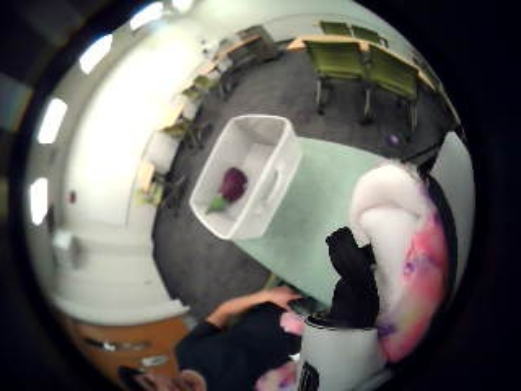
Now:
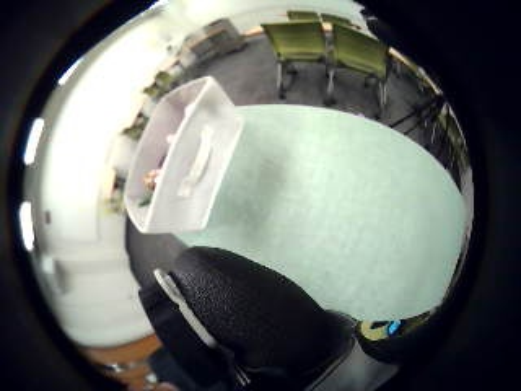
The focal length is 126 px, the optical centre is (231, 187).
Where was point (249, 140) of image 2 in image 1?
[304, 169]
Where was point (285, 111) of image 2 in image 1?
[337, 150]
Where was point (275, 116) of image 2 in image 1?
[327, 150]
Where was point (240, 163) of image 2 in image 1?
[295, 188]
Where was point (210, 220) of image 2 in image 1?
[267, 231]
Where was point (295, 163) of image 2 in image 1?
[339, 195]
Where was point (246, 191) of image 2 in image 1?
[298, 211]
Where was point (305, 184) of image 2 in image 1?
[344, 213]
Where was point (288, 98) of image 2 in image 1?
[327, 115]
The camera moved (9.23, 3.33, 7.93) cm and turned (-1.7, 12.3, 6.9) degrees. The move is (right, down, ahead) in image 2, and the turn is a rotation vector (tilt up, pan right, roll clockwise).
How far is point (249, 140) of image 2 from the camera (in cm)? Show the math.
Same point in image 1: (304, 169)
Lens distortion: too large to triangulate
Depth by eye: about 32.2 cm
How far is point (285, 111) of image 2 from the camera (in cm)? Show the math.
Same point in image 1: (337, 150)
Lens distortion: too large to triangulate
Depth by eye: about 29.1 cm
